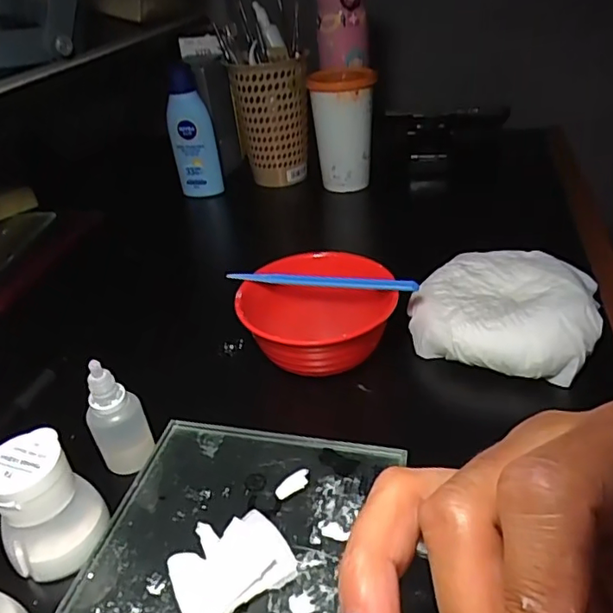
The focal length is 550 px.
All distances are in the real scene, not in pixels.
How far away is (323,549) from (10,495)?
14.9 centimetres

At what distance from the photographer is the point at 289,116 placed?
2.074 feet

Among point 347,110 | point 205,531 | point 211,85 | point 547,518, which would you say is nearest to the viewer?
point 547,518

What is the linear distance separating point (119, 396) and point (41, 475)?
0.063 metres

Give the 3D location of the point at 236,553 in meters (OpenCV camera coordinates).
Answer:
(-0.033, 0.118, 0.261)

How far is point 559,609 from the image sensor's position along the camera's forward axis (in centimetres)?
11.5

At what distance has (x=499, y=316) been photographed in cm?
36.2

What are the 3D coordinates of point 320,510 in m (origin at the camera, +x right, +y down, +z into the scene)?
(0.007, 0.106, 0.286)

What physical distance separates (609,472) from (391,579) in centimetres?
5.8

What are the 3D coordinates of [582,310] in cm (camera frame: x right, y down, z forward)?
(17.9, 0.3, 35.7)

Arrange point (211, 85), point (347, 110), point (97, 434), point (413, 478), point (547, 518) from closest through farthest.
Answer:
point (547, 518), point (413, 478), point (97, 434), point (347, 110), point (211, 85)

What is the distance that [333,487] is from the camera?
29.7cm

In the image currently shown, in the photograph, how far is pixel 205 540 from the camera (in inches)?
10.75

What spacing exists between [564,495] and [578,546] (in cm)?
1.1

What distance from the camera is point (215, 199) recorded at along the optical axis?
67.8cm

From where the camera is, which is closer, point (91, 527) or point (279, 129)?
point (91, 527)

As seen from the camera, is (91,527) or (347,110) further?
(347,110)

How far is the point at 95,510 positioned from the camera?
297mm

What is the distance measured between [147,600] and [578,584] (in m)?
0.207

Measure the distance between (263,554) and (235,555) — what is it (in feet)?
0.045

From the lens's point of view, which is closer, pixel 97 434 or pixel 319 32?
pixel 97 434

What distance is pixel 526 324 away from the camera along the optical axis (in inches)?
13.82

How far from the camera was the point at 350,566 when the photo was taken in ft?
0.454
